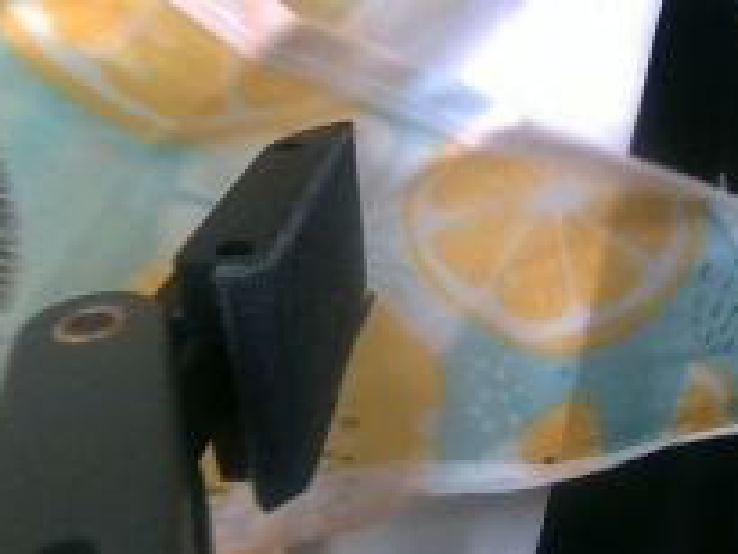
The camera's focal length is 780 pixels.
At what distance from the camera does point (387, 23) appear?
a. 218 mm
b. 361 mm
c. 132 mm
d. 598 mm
c
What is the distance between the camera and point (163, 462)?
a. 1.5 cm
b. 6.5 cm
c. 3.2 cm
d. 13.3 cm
b
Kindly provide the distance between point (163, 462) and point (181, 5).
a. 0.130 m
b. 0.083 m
b
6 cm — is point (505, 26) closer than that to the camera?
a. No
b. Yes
a
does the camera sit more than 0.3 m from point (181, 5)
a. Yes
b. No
b
